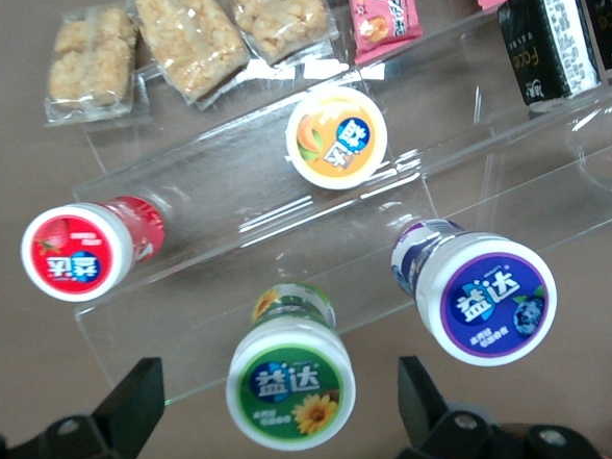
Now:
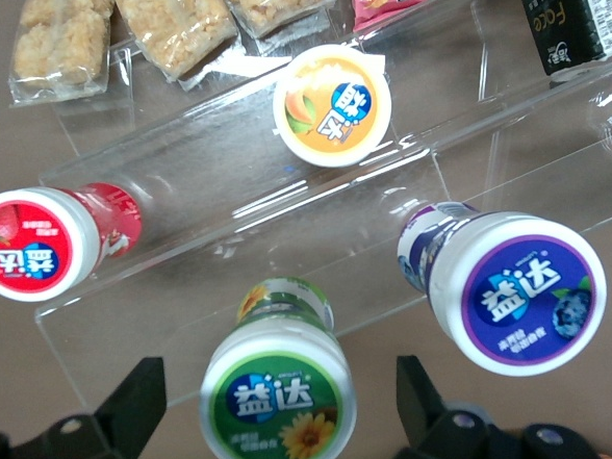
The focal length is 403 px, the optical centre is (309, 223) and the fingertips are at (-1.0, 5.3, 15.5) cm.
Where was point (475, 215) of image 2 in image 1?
[457, 233]
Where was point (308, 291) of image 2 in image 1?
[314, 295]
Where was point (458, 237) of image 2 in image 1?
[439, 253]
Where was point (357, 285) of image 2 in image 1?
[356, 290]
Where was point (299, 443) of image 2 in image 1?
[308, 419]
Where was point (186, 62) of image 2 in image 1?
[204, 87]
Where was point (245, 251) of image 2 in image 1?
[258, 259]
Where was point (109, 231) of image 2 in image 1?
[139, 240]
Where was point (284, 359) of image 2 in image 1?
[296, 350]
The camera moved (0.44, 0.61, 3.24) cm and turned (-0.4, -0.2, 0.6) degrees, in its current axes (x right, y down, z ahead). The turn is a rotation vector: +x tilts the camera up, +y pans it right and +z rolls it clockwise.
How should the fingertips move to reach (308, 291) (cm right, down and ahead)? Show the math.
Same point in image 1: (314, 295)
Lens distortion: small
Without the rotation = (314, 295) rotated by (0.4, 0.2, -0.6) degrees = (316, 292)
Parallax in x = 316 - 308 = 8 px, too small to triangulate
Depth by eye ≈ 20.2 cm
Right of the camera = (x - centre x) × depth / focal length = (308 - 309) × 20.2 / 403 = -0.1 cm
Down from the camera = (y - centre y) × depth / focal length = (291 - 223) × 20.2 / 403 = 3.4 cm
From the fingertips = (right, down, depth) - fingertips = (-0.1, 3.4, 20.2) - (-1.0, 5.3, 15.5) = (0.9, -1.9, 4.7) cm
Between the fingers? no
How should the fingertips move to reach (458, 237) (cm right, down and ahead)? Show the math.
Same point in image 1: (439, 253)
Lens distortion: small
Without the rotation = (439, 253) rotated by (0.4, 0.2, -0.6) degrees = (441, 249)
Parallax in x = 441 - 458 = -17 px
Pixels from centre = 441 - 309 = 132 px
Depth = (focal length × move right - pixels from centre × move ahead) / parallax = (403 × 0.44 - 132 × 3.24) / (-17) = (177.32 - 427.68) / (-17) = -250.36 / (-17) = 14.7 cm
Right of the camera = (x - centre x) × depth / focal length = (458 - 309) × 14.7 / 403 = 5.4 cm
Down from the camera = (y - centre y) × depth / focal length = (237 - 223) × 14.7 / 403 = 0.5 cm
From the fingertips = (right, down, depth) - fingertips = (5.4, 0.5, 14.7) - (-1.0, 5.3, 15.5) = (6.4, -4.8, -0.8) cm
Between the fingers? no
